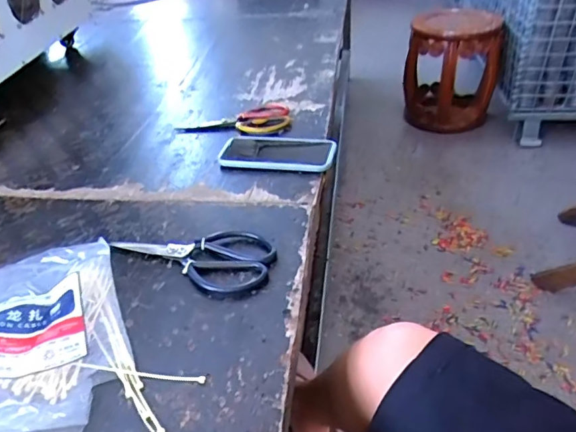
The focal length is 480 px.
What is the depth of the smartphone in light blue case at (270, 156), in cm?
73.7
